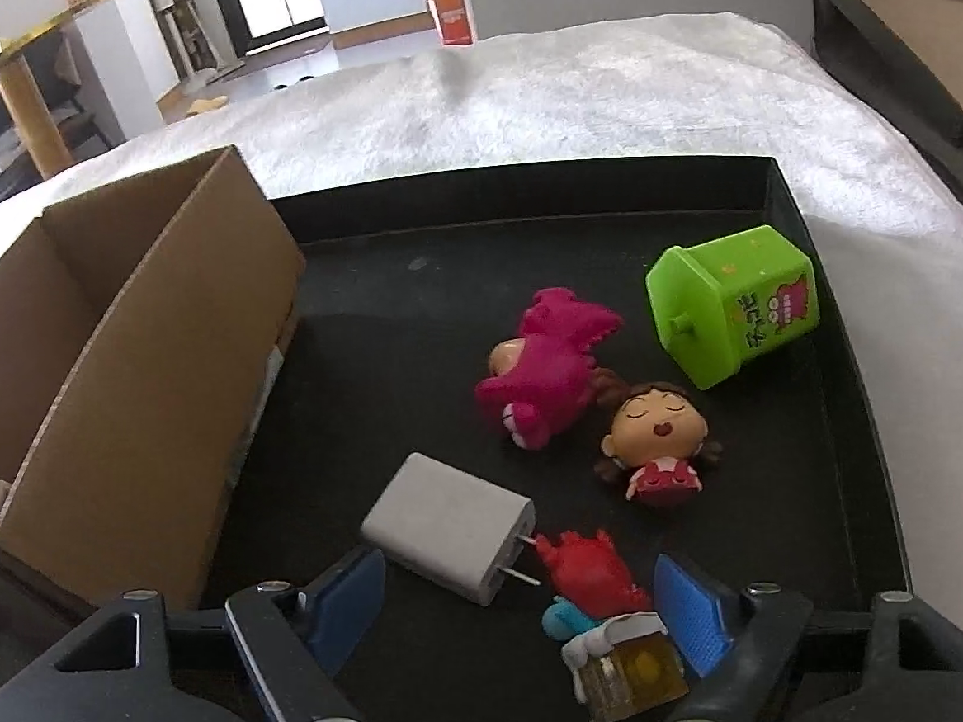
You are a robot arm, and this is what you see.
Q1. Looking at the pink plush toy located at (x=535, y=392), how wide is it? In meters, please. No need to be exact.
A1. 0.04 m or so.

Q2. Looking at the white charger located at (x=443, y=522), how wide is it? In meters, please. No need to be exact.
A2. 0.05 m or so.

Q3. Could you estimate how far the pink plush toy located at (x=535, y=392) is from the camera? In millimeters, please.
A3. That's 204 mm.

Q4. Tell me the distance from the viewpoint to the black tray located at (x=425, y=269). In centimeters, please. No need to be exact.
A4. Approximately 30 cm.

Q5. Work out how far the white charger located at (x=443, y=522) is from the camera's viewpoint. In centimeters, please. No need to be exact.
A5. Depth: 19 cm.

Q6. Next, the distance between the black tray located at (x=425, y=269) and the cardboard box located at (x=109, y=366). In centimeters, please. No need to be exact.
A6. Just about 17 cm.

